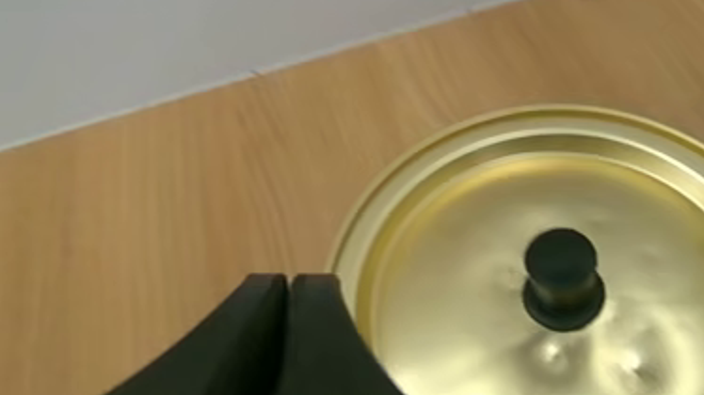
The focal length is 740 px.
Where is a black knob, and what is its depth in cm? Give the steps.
Position in the image: (565, 290)
Opposite edges: (563, 230), (563, 330)
Size in the image = 330 - 230 = 100 px
Real size ≈ 3.4 cm
Depth = focal length * real size / size in the image = 740 * 3.4 / 100 = 25.2 cm
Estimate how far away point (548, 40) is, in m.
0.437
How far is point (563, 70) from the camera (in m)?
0.419
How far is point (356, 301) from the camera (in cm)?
26.9
